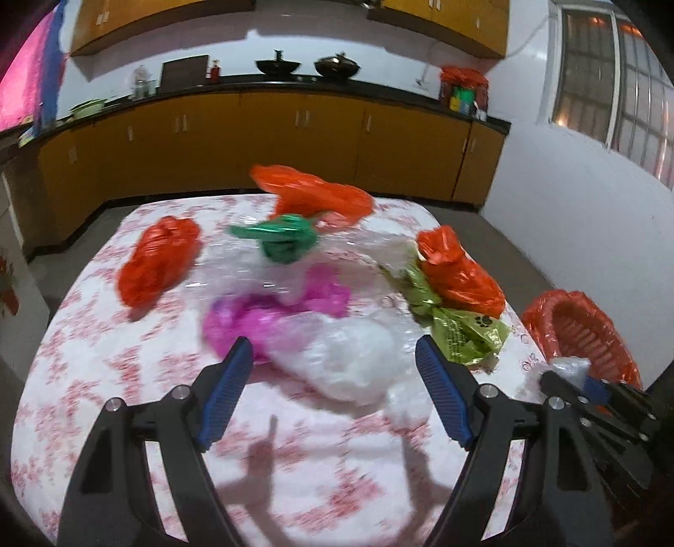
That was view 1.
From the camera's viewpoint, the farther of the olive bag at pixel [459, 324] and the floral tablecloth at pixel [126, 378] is the olive bag.
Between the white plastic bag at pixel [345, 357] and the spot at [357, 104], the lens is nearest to the white plastic bag at pixel [345, 357].
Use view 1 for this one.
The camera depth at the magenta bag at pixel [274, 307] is 7 in.
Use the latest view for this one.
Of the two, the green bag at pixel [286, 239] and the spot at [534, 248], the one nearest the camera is the green bag at pixel [286, 239].
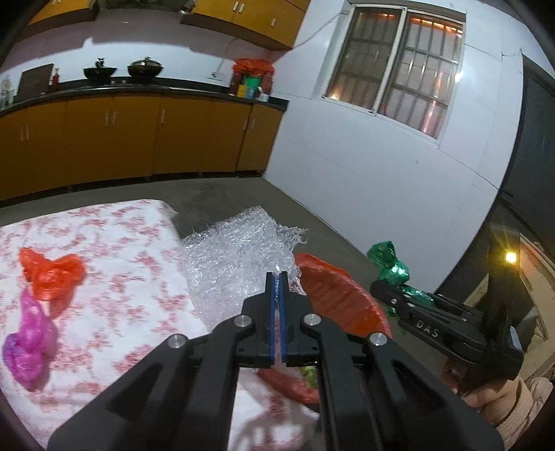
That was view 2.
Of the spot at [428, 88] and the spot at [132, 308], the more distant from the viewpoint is the spot at [428, 88].
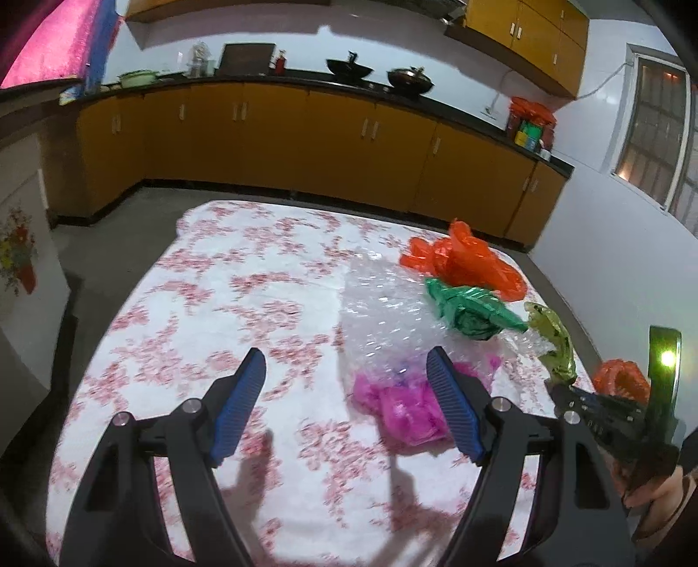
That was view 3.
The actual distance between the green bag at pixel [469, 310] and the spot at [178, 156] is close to 72 in.
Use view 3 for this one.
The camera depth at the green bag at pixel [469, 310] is 6 in.
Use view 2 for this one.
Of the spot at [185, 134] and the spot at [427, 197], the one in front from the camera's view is the spot at [427, 197].
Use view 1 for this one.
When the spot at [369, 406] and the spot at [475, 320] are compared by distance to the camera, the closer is the spot at [369, 406].
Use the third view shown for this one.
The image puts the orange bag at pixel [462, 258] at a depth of 8 in.
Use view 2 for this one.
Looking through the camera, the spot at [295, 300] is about 4 in away.
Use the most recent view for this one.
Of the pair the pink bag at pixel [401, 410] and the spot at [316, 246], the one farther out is the spot at [316, 246].
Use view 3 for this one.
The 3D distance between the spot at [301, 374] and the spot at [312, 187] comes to 60 in.
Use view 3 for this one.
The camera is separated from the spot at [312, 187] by 61 in.
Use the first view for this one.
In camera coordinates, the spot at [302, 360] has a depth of 6 in.
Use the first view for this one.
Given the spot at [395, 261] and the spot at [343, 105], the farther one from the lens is the spot at [343, 105].
